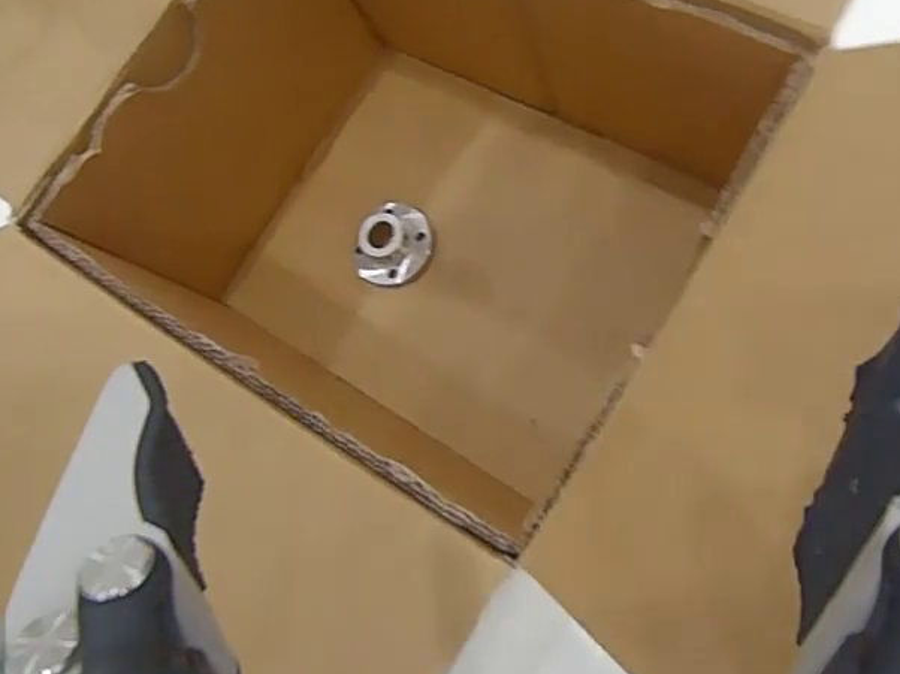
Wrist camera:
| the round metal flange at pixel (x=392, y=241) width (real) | 4.7 centimetres |
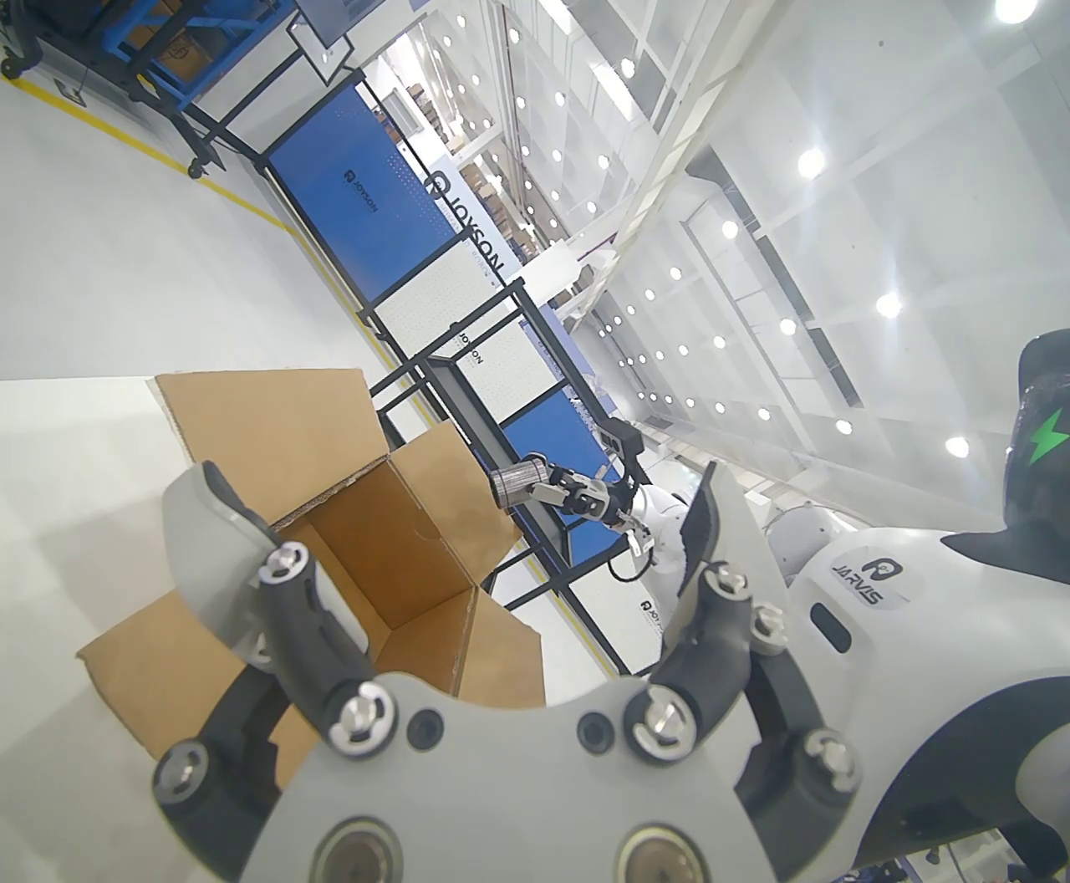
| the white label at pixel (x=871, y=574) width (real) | 8.3 centimetres |
